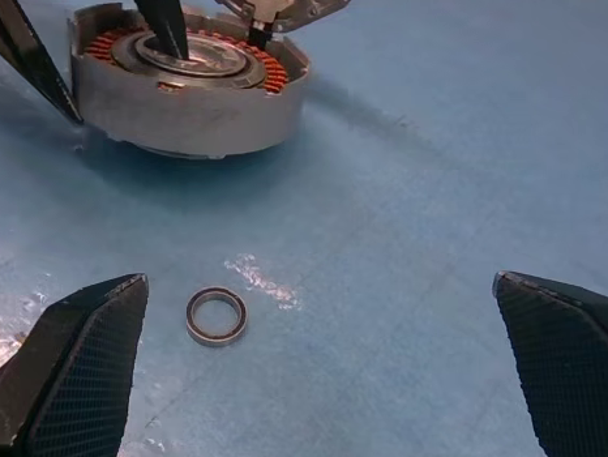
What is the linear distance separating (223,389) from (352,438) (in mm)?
43

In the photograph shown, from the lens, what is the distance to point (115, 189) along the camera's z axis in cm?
20.2

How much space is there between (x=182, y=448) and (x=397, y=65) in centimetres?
23.9

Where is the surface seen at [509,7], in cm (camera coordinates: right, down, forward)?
(14.8, -16.0, 38.3)

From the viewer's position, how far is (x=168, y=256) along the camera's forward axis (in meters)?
0.188

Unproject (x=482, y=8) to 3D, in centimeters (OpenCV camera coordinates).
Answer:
(12.5, -15.5, 37.3)

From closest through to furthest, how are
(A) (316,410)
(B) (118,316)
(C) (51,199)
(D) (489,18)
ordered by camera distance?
(B) (118,316)
(A) (316,410)
(C) (51,199)
(D) (489,18)

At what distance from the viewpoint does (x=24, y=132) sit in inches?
8.25

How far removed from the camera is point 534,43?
1.163ft

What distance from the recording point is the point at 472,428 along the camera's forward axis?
0.566 feet

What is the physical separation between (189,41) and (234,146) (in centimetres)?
6.2

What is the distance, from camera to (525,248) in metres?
0.231

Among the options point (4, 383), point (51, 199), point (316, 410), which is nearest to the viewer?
point (4, 383)

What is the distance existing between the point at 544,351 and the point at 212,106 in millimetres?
136

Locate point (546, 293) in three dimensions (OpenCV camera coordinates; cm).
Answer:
(4.0, 1.1, 8.9)

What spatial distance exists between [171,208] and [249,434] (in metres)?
0.093

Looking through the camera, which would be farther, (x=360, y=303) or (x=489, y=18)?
(x=489, y=18)

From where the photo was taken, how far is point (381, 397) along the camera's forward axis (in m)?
0.172

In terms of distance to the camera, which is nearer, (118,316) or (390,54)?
(118,316)

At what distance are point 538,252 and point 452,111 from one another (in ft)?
0.308

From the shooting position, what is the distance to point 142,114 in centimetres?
18.4

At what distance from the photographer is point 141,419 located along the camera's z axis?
0.150m

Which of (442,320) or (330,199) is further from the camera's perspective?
(330,199)
